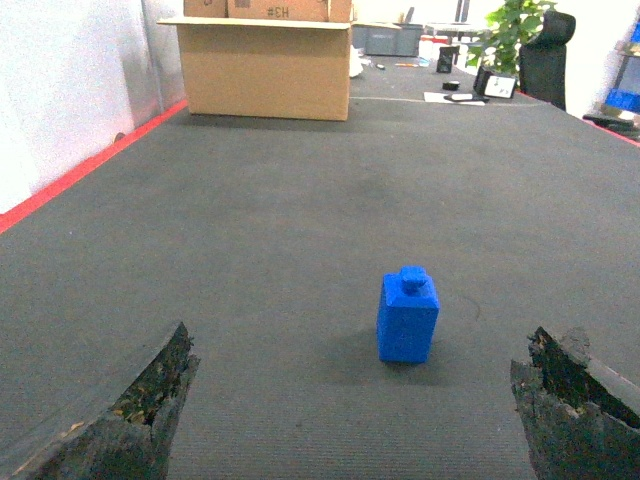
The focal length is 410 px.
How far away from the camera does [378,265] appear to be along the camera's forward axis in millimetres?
523

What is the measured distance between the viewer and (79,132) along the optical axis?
2.673 feet

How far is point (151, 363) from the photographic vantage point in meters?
0.081

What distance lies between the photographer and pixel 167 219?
0.617 metres

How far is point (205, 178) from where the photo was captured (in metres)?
0.760

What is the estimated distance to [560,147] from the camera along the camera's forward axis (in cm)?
102.9

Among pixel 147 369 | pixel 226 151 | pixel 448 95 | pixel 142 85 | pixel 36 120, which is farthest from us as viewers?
pixel 448 95

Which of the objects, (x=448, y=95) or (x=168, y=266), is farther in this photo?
(x=448, y=95)

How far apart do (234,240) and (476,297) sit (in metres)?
0.326

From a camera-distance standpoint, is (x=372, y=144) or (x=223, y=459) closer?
(x=223, y=459)

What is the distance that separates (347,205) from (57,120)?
1.862 ft

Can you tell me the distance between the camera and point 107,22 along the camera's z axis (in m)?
0.902

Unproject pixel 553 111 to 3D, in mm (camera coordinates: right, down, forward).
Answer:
(781, -487, 1409)

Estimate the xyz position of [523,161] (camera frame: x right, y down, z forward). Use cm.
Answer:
(44.2, -20.3, 92.2)

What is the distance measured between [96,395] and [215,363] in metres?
0.319

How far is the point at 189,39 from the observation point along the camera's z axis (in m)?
1.062

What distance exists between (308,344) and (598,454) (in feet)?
1.108

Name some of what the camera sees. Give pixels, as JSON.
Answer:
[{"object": "white wall", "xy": [60, 70]}]
